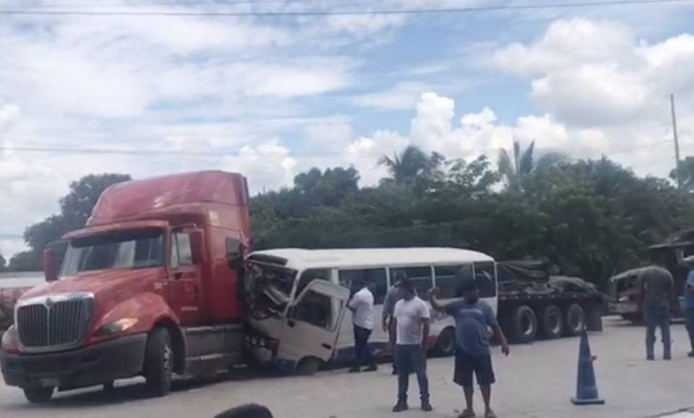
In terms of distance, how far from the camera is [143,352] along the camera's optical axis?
17.0 meters

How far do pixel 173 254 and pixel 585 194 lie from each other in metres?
24.9

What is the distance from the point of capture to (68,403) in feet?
57.1

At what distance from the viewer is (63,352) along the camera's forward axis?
16.7 metres

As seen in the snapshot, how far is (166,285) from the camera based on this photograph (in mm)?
18172

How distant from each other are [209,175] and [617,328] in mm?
16099

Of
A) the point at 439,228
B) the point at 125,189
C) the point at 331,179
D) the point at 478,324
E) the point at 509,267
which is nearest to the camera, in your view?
the point at 478,324

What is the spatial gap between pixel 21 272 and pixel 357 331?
1284 inches

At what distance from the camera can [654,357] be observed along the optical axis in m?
20.4

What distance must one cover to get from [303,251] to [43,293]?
5793 millimetres

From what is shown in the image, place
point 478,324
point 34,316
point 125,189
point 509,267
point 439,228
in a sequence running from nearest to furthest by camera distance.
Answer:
point 478,324 → point 34,316 → point 125,189 → point 509,267 → point 439,228

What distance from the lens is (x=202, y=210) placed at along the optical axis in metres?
19.6

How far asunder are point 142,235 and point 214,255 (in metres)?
1.57

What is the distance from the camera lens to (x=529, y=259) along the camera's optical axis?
3691 centimetres

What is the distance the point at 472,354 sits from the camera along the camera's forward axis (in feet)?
43.8

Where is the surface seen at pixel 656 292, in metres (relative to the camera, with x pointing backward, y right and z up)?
(-19.97, 5.46, -1.48)

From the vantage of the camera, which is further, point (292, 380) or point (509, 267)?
point (509, 267)

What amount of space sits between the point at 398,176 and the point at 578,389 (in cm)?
3664

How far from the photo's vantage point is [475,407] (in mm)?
14750

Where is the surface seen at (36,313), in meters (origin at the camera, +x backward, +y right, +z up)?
(-16.80, -4.60, -1.55)

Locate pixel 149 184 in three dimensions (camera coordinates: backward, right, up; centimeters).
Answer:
(-2044, -356, 44)

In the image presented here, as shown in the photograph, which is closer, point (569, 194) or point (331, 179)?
point (569, 194)

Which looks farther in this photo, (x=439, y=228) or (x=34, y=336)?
(x=439, y=228)
